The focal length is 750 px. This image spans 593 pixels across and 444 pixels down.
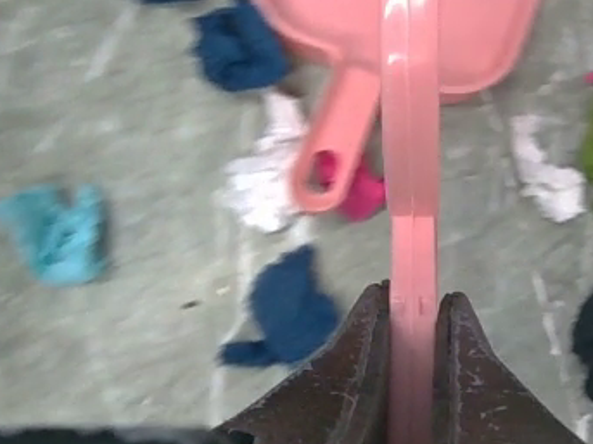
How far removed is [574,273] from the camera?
37.4 centimetres

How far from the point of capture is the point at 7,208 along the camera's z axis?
353 mm

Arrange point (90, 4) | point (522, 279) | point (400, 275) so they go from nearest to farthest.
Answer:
point (400, 275)
point (522, 279)
point (90, 4)

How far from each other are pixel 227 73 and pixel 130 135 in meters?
0.062

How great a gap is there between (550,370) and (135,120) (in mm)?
247

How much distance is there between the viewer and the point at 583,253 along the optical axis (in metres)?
0.375

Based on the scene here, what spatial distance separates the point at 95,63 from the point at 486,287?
9.01 inches

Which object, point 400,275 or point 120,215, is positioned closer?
point 400,275

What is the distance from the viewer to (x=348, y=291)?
382 millimetres

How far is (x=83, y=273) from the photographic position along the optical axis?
375 mm

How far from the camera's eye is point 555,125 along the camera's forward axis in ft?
1.258

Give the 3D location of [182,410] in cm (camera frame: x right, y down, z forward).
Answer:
(-5.3, 9.1, 38.2)

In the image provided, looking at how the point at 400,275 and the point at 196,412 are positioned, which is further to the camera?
the point at 196,412

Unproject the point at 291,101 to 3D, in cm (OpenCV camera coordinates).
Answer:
(-0.1, -5.9, 37.5)

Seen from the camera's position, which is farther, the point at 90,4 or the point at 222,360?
the point at 90,4

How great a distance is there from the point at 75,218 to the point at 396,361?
0.302 m

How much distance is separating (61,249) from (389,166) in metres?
0.282

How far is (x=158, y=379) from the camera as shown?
0.384m

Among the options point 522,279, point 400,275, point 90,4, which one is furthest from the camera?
point 90,4

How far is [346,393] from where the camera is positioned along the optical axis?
92mm

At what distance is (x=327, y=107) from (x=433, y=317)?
246mm

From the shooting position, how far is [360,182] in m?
0.361

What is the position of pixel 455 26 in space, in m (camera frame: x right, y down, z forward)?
(0.085, -0.105, 0.391)
